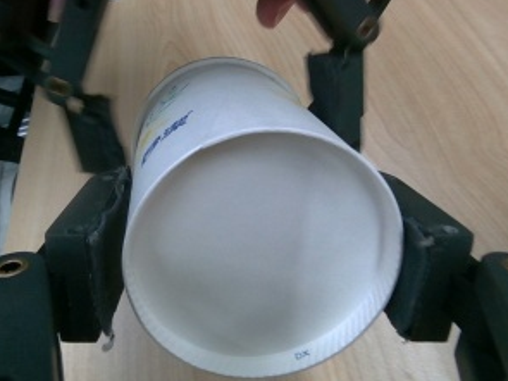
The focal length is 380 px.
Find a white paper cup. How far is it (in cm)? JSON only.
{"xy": [264, 230], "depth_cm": 7.1}
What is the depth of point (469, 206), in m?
0.190
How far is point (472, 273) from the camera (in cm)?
6.9
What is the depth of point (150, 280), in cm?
7.3
